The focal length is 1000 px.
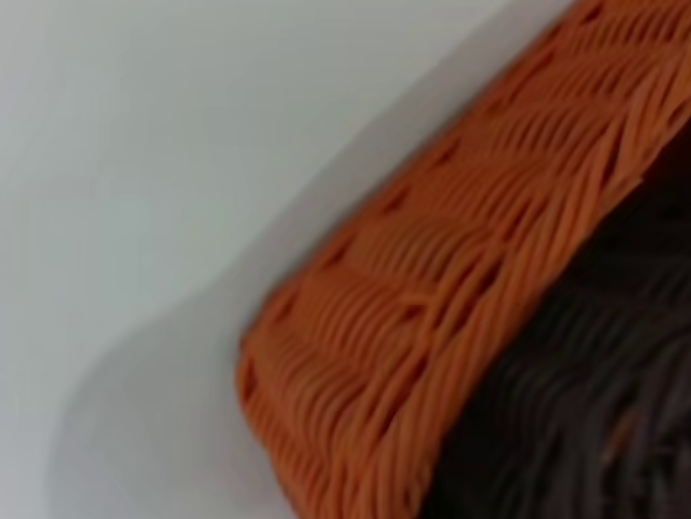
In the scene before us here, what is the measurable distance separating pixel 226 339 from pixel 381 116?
76mm

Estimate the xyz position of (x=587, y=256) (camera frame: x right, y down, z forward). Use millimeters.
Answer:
(52, -1, 215)

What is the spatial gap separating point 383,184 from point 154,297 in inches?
3.11

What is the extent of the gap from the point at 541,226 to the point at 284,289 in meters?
0.087

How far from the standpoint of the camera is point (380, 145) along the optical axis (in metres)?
0.289

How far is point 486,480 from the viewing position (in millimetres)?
186

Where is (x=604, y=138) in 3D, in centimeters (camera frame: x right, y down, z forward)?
(5.7, -2.7, 22.2)

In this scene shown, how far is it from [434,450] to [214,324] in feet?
0.307

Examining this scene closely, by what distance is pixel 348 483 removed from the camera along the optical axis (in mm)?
205

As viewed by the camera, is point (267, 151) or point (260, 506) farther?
point (260, 506)

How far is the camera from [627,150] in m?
0.219

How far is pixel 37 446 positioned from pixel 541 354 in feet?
0.417

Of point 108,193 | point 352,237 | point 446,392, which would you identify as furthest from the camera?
point 352,237

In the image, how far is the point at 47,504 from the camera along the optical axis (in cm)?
25.5

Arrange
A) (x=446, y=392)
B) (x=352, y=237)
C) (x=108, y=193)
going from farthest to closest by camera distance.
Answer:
(x=352, y=237)
(x=108, y=193)
(x=446, y=392)

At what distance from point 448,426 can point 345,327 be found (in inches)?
1.85

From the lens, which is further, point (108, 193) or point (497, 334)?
point (108, 193)

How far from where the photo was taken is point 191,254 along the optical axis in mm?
258

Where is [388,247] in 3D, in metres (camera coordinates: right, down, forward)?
(0.011, -0.003, 0.254)

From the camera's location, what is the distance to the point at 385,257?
0.251m

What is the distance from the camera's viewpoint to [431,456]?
196 millimetres

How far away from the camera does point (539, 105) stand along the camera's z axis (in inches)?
10.66

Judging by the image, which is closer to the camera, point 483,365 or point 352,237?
point 483,365
